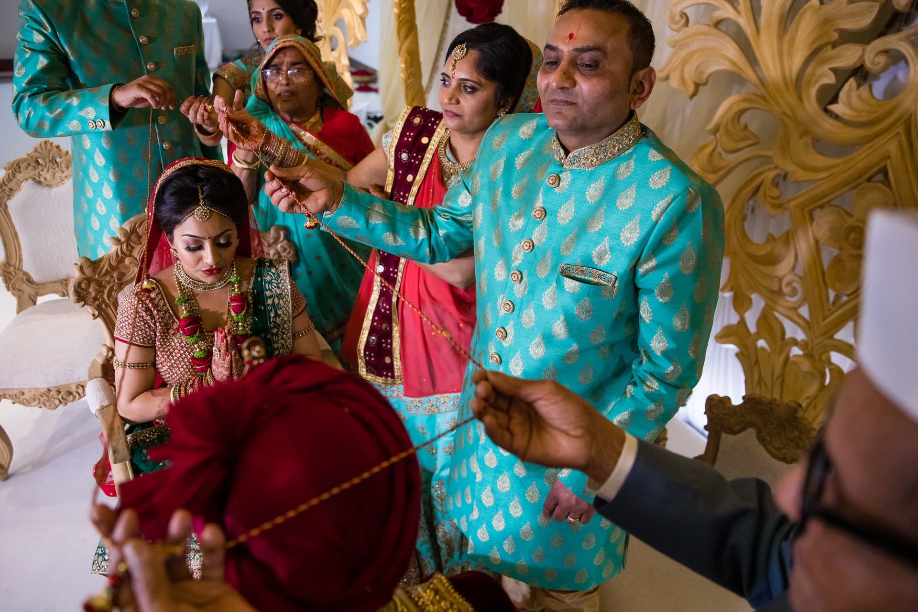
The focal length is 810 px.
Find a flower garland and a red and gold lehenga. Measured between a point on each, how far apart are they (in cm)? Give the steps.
Flower garland: at (197, 328), depth ≈ 203.8 cm
Red and gold lehenga: at (407, 337), depth ≈ 226.4 cm
Difference across the image ≈ 51.6 cm
Depth difference = 226.4 - 203.8 = 22.6 cm
Total distance = √(difference across the image² + depth difference²) = √(51.6² + 22.6²) = 56.3 cm
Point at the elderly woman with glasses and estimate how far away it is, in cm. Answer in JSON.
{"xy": [288, 139], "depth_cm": 246.5}
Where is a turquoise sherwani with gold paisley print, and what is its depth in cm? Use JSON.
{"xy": [563, 313], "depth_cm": 162.8}
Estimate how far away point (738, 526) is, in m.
1.304
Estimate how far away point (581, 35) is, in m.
1.574
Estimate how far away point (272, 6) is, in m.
2.528
